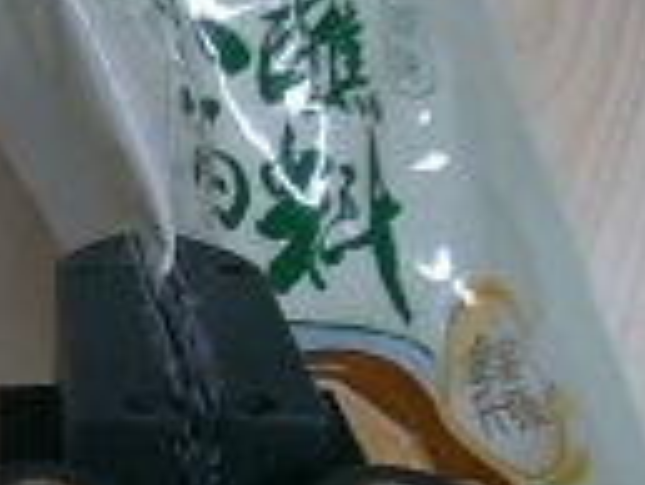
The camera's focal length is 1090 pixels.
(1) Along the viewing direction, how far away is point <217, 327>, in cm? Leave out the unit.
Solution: 9.2
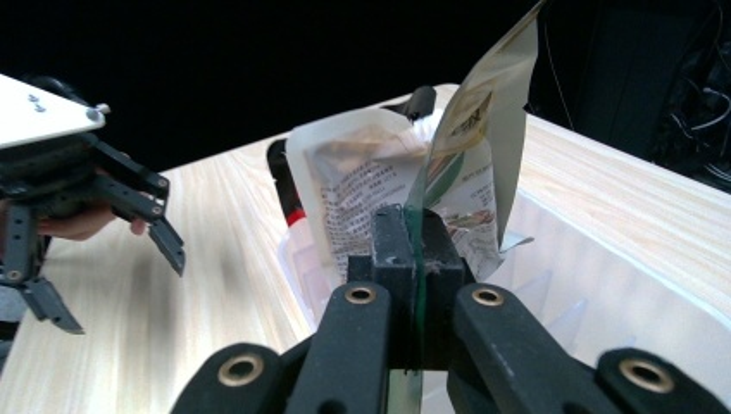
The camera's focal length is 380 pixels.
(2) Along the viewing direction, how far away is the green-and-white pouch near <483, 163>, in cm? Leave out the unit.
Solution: 14.6
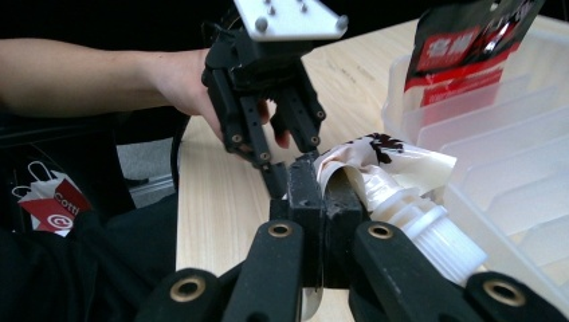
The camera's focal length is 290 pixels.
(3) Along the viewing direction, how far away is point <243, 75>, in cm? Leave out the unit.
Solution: 19.8
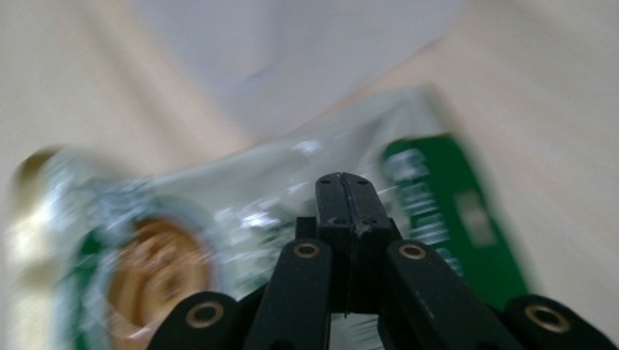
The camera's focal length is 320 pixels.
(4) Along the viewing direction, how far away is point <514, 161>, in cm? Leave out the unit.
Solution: 14.2
